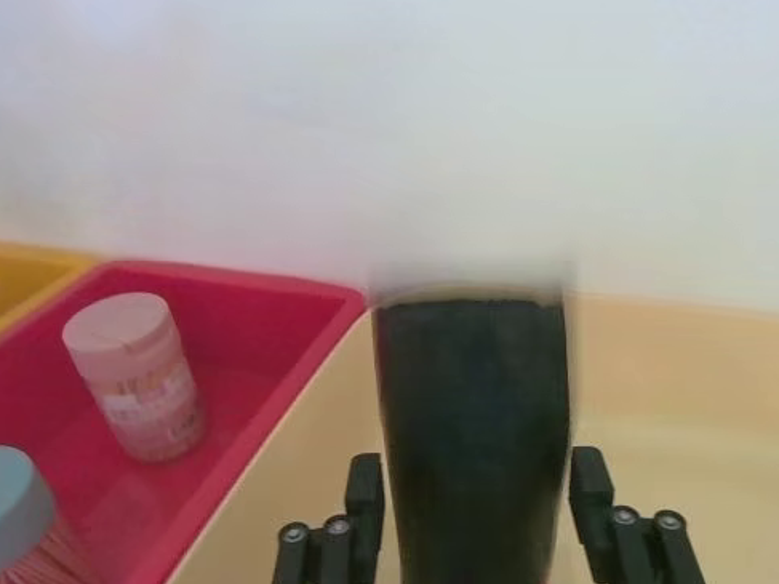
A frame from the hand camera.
Q: how long the pink-lidded jar seen at (123, 344) in real life
I need it in m.
A: 0.090 m
